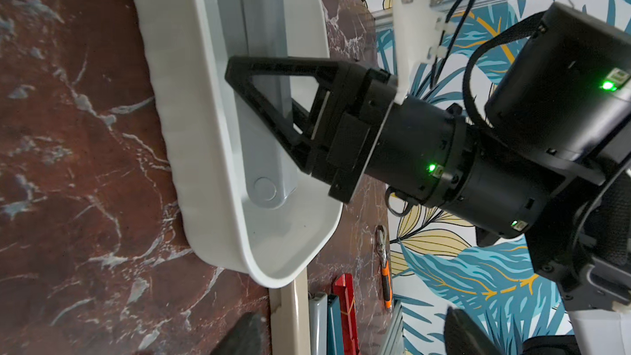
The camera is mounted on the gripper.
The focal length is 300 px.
the grey pruning pliers near (263, 29) height off gripper centerline, wrist view - Up by 7.0 cm
gripper approach offset of the grey pruning pliers near (263, 29) - 13.4 cm
the grey pruning pliers near (263, 29) side relative to gripper (left/right) - Left
